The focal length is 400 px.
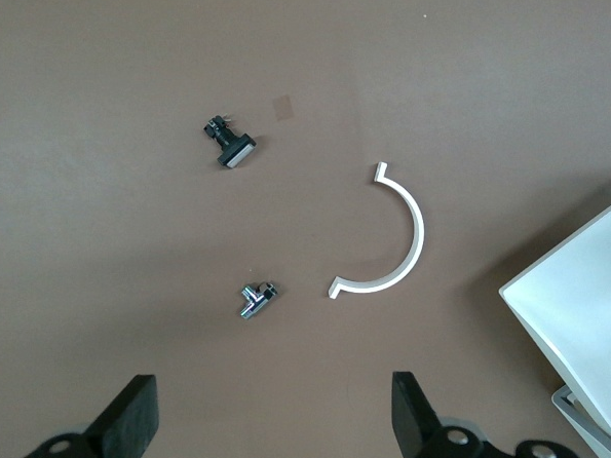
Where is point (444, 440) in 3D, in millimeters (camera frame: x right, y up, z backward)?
(36, -55, -103)

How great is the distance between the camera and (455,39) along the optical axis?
1.693 ft

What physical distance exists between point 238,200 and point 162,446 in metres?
0.39

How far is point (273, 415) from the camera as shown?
0.59 meters

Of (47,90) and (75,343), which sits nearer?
(47,90)

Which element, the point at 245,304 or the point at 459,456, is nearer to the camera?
the point at 459,456

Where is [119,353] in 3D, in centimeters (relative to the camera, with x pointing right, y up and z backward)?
(-27.2, -18.3, -57.6)

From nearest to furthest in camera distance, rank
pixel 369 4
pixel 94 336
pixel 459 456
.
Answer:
1. pixel 459 456
2. pixel 369 4
3. pixel 94 336

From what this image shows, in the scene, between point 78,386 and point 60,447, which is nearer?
point 60,447

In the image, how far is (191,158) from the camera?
0.54m

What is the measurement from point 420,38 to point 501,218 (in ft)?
0.87

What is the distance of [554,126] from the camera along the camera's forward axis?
20.92 inches

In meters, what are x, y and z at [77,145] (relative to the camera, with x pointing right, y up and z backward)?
(-0.309, 0.114, -0.534)

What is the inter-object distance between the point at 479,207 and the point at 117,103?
0.51 meters

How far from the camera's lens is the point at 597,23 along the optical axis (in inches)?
20.20

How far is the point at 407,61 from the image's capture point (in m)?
0.52

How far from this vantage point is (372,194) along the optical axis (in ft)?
1.78

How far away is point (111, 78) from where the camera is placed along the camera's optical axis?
1.710 feet

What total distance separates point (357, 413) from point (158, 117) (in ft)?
1.67

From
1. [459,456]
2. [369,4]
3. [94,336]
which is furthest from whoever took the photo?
[94,336]

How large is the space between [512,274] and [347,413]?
31.3cm

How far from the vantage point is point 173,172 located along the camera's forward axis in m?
0.54

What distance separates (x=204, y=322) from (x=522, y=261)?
458 mm
